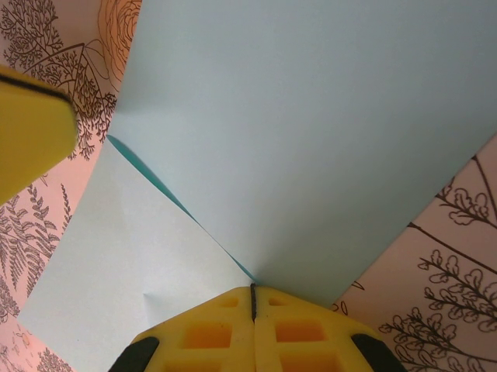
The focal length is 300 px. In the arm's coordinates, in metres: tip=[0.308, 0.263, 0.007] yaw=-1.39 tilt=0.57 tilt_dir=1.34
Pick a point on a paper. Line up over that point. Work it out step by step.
Paper: at (304, 124)
Going straight down, the gripper lands at: (255, 300)
Offset right in the picture ≈ 0.016 m
Offset up in the picture ≈ 0.053 m
Picture right, in the arm's axes = (cos(yaw), sin(yaw)) = (cos(-1.39), sin(-1.39)) = (0.180, -0.984)
Picture up, in the arm's axes = (-sin(yaw), cos(yaw)) = (0.984, 0.180)
Move = offset right * picture right + offset up * picture up = 0.016 * (0.180, -0.984) + 0.053 * (0.984, 0.180) = (0.055, -0.006) m
Goal = tip + move = (0.308, 0.263) + (0.055, -0.006) = (0.363, 0.257) m
Distance to move = sqrt(0.055^2 + (-0.006)^2) = 0.055 m
Lined up before moving (within 0.02 m)? 0.055 >= 0.02, so no
